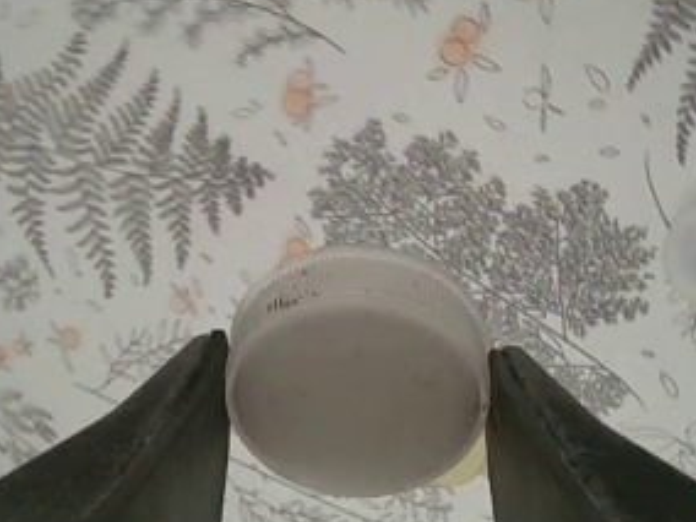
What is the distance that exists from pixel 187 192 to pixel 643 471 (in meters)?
0.293

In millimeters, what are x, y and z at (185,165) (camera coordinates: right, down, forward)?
(-62, -36, 367)

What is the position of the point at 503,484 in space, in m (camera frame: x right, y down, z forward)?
(0.021, 0.030, 0.131)

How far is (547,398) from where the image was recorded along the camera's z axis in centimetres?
11.7

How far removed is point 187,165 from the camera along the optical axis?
0.367 metres

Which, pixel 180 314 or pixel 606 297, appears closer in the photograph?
pixel 606 297

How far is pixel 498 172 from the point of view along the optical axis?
316 mm

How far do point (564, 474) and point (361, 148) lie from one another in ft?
0.824

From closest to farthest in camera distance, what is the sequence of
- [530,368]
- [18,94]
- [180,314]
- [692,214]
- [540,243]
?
[530,368] → [692,214] → [540,243] → [180,314] → [18,94]

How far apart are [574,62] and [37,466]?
245 millimetres

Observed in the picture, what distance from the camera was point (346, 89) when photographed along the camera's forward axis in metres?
0.337

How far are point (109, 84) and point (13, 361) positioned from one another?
127 mm

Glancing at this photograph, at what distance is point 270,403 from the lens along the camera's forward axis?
0.475 ft

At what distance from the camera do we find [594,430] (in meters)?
0.105

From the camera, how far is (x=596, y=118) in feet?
0.987

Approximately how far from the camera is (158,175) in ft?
1.225

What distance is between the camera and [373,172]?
33.5 centimetres

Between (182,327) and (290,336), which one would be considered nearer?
(290,336)

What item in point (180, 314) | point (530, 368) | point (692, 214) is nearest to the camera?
point (530, 368)

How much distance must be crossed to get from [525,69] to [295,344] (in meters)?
0.196

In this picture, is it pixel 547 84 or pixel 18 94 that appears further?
pixel 18 94

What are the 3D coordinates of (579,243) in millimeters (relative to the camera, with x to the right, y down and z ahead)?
(74, -6, 307)

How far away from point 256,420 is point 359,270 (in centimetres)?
2.9
